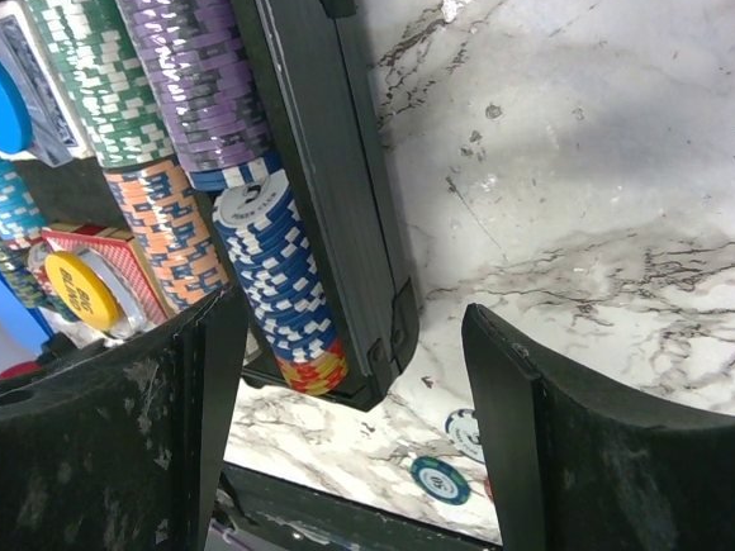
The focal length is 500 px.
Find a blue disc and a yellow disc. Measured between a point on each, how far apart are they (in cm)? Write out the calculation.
Blue disc: at (435, 475), depth ≈ 31.6 cm
Yellow disc: at (85, 294), depth ≈ 25.9 cm
Offset in the image plane ≈ 22.6 cm
Depth offset = 31.6 - 25.9 = 5.7 cm
Total distance = √(offset in the image plane² + depth offset²) = √(22.6² + 5.7²) = 23.3 cm
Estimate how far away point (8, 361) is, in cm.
71.5
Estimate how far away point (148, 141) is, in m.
0.188
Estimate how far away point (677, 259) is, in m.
0.169
